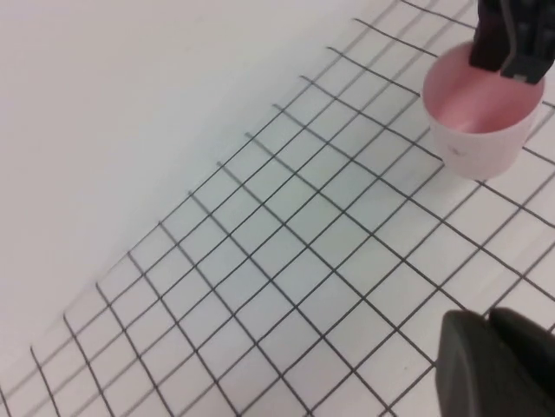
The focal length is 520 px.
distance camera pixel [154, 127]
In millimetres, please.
about 525 mm

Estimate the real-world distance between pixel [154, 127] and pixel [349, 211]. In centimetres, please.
about 21.7 cm

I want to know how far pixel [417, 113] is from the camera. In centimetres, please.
about 59.5 cm

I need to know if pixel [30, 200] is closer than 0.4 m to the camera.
no

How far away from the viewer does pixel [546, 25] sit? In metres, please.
about 0.298 m

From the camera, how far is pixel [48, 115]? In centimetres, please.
about 45.4 cm

